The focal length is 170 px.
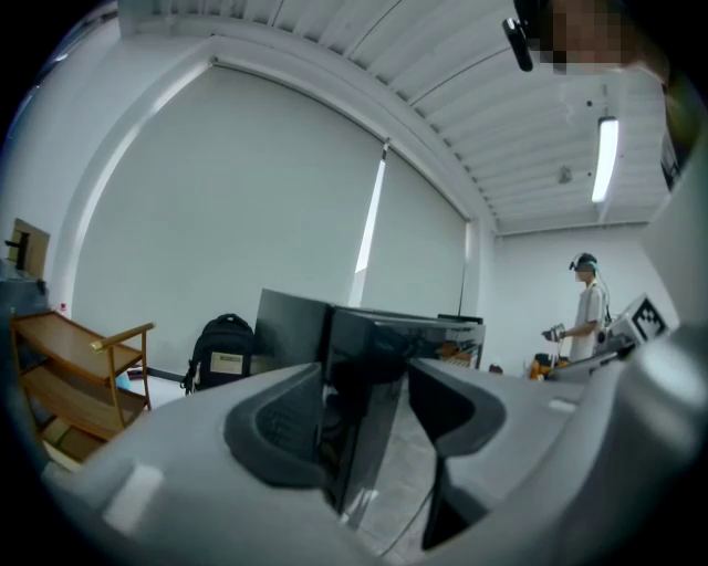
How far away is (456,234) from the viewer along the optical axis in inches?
75.95

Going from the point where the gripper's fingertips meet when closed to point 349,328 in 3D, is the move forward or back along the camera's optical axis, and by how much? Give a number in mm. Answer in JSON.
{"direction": "back", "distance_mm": 19}

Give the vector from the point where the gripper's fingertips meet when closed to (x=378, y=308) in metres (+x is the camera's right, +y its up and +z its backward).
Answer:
(0.141, -0.147, -1.086)

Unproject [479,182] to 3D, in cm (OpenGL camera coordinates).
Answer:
(157.9, 128.8, -170.8)

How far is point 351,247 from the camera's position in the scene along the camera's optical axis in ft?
3.573

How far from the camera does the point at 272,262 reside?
81.8 centimetres

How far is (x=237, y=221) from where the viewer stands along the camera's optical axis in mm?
703

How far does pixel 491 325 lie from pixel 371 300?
245.7 cm

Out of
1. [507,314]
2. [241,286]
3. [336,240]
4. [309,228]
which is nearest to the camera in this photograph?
[241,286]

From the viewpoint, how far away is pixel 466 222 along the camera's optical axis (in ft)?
7.003

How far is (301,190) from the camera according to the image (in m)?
0.887

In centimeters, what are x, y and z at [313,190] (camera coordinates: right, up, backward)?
(-27.3, 55.6, -92.8)

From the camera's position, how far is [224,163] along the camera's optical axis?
0.625m

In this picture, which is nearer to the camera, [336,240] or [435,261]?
[336,240]

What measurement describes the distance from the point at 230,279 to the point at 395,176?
1450 millimetres

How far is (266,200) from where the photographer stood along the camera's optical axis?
0.778m

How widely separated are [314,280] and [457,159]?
199.0cm

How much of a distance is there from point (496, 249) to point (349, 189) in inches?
113.87

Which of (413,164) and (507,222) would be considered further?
(507,222)

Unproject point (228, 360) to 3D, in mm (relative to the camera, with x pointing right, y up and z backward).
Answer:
(-531, -326, -544)

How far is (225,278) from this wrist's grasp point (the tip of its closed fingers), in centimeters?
87.3

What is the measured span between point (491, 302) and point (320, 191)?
285.7cm

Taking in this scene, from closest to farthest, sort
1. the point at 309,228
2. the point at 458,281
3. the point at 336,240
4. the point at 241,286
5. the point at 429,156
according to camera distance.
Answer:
the point at 241,286, the point at 309,228, the point at 336,240, the point at 429,156, the point at 458,281

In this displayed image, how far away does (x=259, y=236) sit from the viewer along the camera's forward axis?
77.2 cm

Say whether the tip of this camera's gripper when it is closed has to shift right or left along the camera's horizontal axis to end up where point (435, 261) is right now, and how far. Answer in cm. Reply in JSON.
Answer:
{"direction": "right", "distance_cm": 78.2}

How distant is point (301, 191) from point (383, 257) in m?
0.707

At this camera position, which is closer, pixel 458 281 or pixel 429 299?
pixel 429 299
